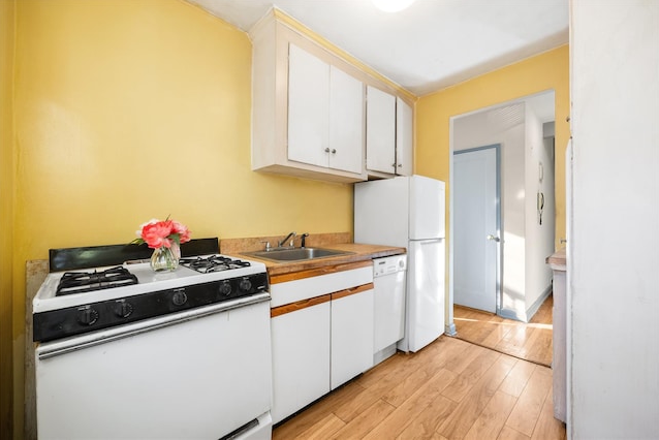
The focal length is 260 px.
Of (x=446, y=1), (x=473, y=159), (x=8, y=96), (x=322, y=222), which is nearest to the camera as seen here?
(x=8, y=96)

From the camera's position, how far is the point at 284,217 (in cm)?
215

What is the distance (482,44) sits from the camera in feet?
6.79

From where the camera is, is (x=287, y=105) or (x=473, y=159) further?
(x=473, y=159)

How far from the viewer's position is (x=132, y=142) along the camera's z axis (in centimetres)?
147

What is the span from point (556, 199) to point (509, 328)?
1459 millimetres

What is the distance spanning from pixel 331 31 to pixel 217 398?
92.1 inches

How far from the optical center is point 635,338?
0.88m

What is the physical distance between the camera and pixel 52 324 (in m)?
0.81

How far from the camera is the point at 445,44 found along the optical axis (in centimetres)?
207

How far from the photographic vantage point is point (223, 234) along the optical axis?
182 cm

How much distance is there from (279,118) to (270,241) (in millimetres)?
897

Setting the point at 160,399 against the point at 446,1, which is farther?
the point at 446,1

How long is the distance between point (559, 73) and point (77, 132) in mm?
3237

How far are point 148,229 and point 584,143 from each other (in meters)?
1.78

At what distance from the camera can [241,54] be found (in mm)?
1893

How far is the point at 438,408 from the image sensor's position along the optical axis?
159 centimetres

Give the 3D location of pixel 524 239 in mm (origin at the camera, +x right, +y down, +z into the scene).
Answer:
(2190, 214, 2979)

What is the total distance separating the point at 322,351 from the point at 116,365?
1.01 meters

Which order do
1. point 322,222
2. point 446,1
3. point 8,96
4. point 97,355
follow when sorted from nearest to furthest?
point 97,355 → point 8,96 → point 446,1 → point 322,222

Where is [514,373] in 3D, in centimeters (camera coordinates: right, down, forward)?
(137, 113, 195)

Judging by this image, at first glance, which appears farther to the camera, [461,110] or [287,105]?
[461,110]

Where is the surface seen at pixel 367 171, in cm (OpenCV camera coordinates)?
(33, -43, 235)
